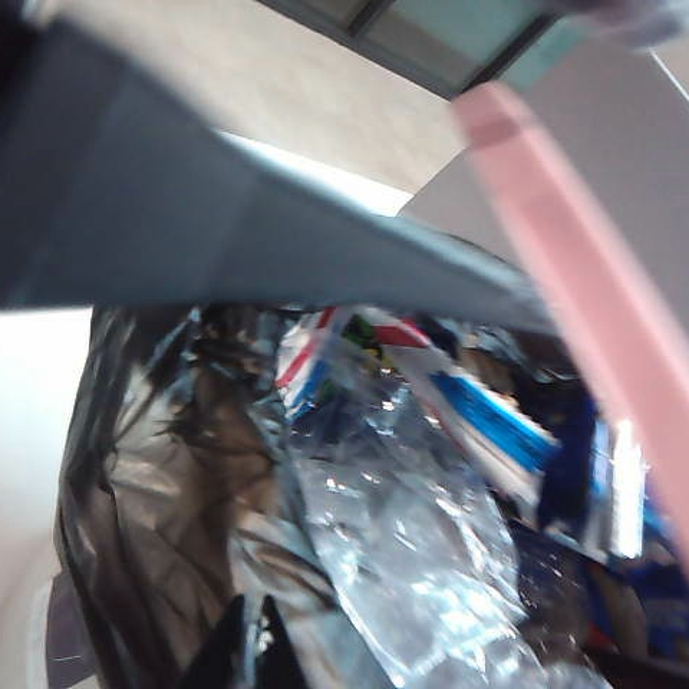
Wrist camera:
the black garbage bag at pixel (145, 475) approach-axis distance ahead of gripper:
4.8 cm
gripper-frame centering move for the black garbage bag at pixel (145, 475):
left by 2.9 cm; down by 2.1 cm
